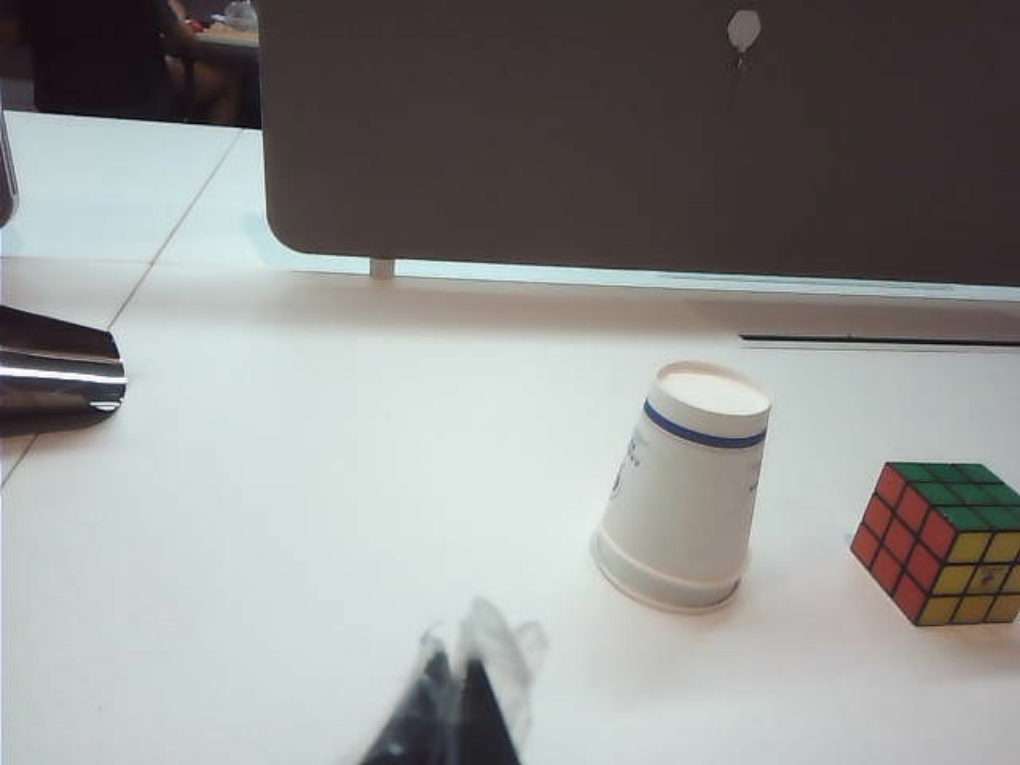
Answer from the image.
### is the paper cup near (686, 486) thinner than 3 in across
Answer yes or no.
Yes.

### Whats the length of the paper cup near (686, 486)
Give it in inches. No need to be exact. Leave out the unit.
4

### Tell me the distance from the viewpoint to the puzzle cube near (944, 544). Give it in inches. No need to be exact. Leave out the unit.
13

